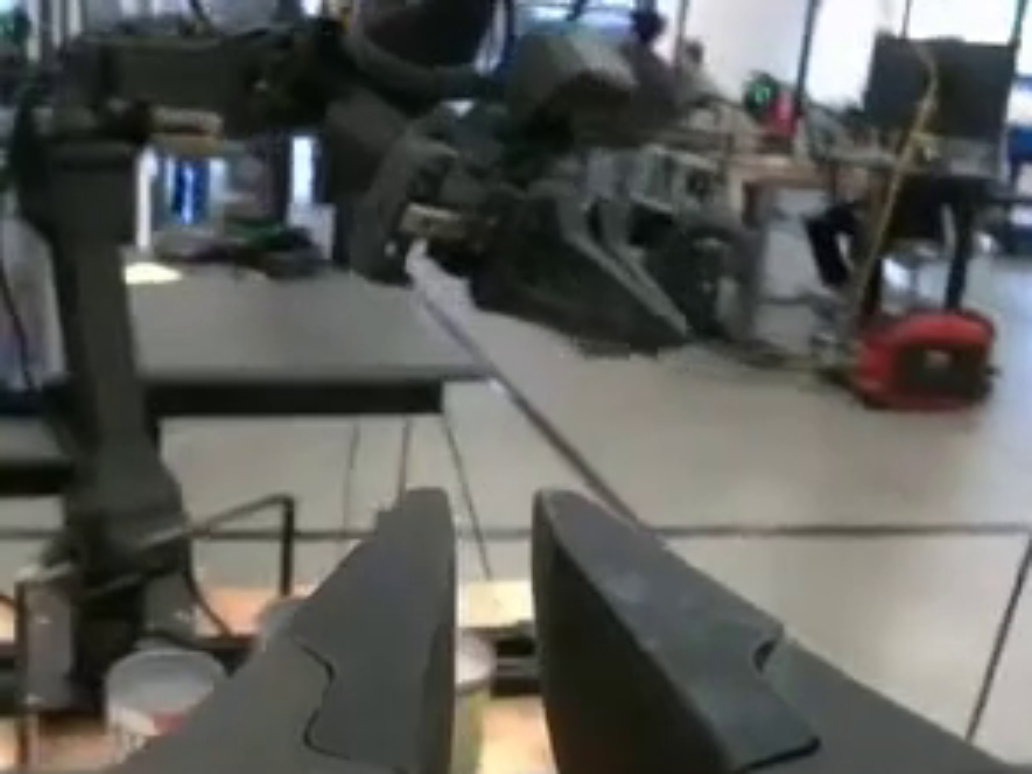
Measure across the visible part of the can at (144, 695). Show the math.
Physical size ≈ 6.5 cm
Edge pixels: (105, 719), (207, 657)
Size in pixels = √((207 - 105)² + (719 - 657)²) = 119 px
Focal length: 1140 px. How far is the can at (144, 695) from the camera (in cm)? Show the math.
Depth = focal length · physical size / size in pixels = 1140 · 6.5 / 119 = 62.3 cm
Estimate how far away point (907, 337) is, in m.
4.51
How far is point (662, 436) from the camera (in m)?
4.17
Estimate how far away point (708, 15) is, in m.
5.74
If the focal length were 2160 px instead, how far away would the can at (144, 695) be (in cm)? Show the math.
Depth = focal length · physical size / size in pixels = 2160 · 6.5 / 119 = 118.0 cm
